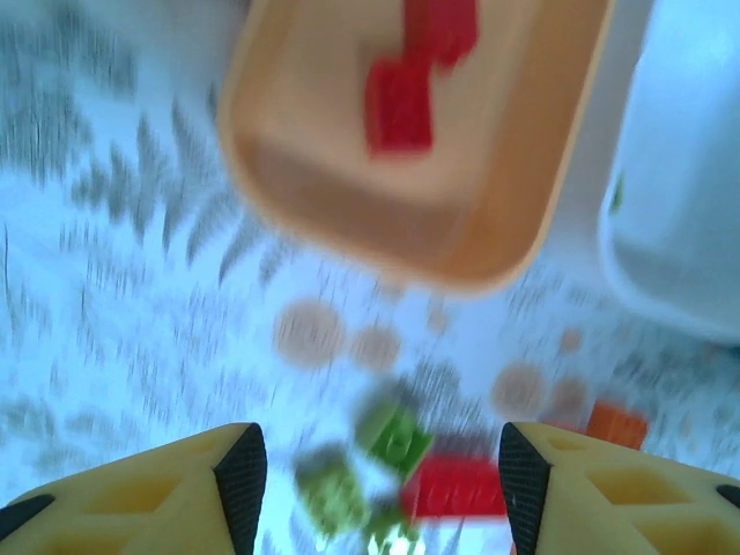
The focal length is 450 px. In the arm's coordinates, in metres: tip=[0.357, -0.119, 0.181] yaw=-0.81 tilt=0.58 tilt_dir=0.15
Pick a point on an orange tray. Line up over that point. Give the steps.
Orange tray: pixel (347, 220)
Spot straight below the gripper: (276, 346)
Offset right in the picture ≈ 0.039 m
Offset up in the picture ≈ 0.070 m
Picture right, in the arm's axes = (cos(yaw), sin(yaw)) = (cos(-0.81), sin(-0.81)) = (0.689, -0.724)
Picture up, in the arm's axes = (-sin(yaw), cos(yaw)) = (0.724, 0.689)
Move = offset right * picture right + offset up * picture up = 0.039 * (0.689, -0.724) + 0.070 * (0.724, 0.689) = (0.078, 0.020) m
Goal = tip + move = (0.357, -0.119) + (0.078, 0.020) = (0.435, -0.099) m
Distance to move = sqrt(0.078^2 + 0.020^2) = 0.081 m
Lined up already (within 0.02 m)? 0.081 >= 0.02, so no
